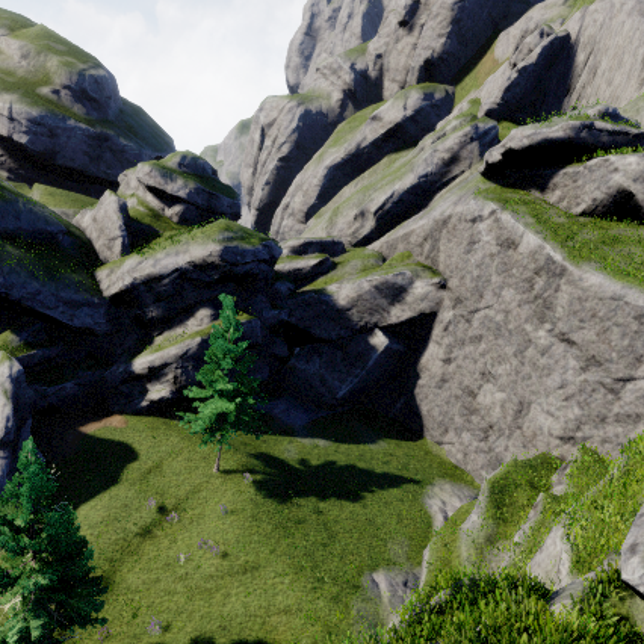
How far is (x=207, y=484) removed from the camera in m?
27.7

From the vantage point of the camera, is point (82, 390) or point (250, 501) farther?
point (82, 390)

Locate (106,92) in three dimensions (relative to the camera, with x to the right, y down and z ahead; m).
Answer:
(-24.65, -26.16, 57.15)

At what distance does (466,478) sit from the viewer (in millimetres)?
32409

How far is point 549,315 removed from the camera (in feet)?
87.9

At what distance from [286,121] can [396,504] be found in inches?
2198

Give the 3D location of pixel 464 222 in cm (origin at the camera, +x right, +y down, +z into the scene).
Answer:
(972, -663, 3285)

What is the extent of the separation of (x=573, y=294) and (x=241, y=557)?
71.3ft

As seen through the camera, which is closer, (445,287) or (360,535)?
(360,535)

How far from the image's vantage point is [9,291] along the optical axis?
30.0 metres

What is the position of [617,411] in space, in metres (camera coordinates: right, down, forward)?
(14.59, 4.47, 23.40)

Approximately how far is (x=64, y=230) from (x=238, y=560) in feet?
83.1

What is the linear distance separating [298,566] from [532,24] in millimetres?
59740

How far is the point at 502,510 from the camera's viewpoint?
2214 centimetres

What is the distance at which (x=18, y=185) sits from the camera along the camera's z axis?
47101mm

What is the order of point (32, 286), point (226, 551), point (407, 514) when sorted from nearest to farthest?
point (226, 551) < point (407, 514) < point (32, 286)

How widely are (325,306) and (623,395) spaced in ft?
65.9

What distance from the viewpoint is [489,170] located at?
3463cm

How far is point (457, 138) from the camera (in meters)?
46.1

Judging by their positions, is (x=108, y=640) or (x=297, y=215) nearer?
(x=108, y=640)

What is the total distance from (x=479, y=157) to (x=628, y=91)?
15588 millimetres

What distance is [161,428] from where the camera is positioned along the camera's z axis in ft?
105

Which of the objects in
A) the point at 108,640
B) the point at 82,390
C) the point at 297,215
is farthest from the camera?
the point at 297,215
